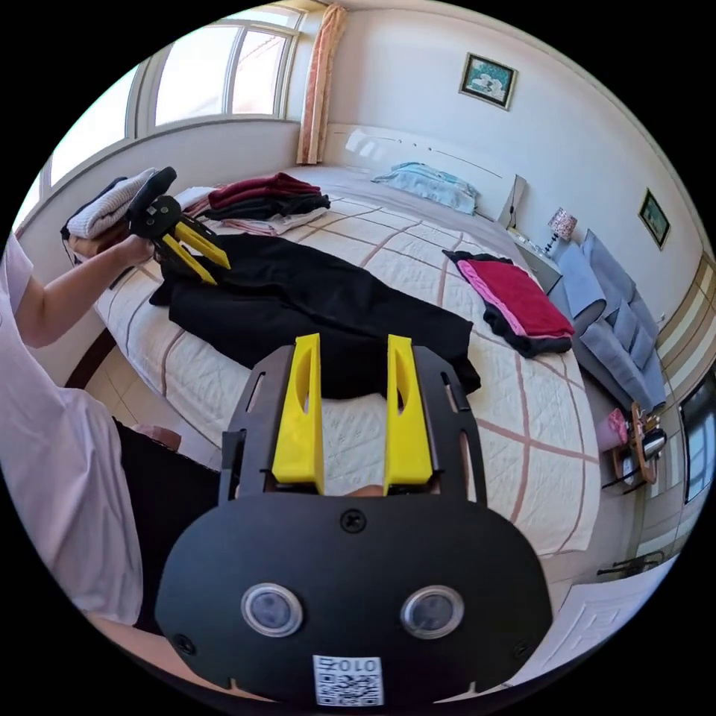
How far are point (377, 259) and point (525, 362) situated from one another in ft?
1.427

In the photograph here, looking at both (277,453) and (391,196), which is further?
(391,196)

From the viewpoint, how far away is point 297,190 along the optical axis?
492 mm

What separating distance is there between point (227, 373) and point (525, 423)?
1.577 feet

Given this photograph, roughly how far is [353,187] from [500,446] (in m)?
1.558

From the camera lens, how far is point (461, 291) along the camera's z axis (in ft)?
1.591

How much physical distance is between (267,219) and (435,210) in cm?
110.1

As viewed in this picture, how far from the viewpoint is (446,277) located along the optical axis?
0.511 m

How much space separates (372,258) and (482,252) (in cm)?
57.6

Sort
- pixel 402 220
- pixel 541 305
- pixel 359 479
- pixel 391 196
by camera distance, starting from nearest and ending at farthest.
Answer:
pixel 359 479 < pixel 541 305 < pixel 402 220 < pixel 391 196

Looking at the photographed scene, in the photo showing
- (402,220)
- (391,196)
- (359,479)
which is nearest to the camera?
(359,479)

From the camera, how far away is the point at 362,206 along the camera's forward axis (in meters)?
0.805

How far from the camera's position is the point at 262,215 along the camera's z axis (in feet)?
1.534

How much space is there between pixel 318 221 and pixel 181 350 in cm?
59.5

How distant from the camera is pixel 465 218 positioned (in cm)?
114.2

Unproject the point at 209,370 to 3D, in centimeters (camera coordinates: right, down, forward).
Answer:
(-22.2, 0.9, 26.6)

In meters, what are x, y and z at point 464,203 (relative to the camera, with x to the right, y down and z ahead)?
(0.879, -1.319, 1.287)

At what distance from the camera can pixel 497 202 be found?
4.611ft

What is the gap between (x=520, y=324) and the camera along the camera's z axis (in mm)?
389

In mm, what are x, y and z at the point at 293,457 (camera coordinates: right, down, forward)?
(-21, 31, 63)

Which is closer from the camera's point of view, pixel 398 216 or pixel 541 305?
pixel 541 305

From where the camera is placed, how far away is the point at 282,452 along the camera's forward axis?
6.5 cm

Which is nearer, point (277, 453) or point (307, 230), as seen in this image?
point (277, 453)
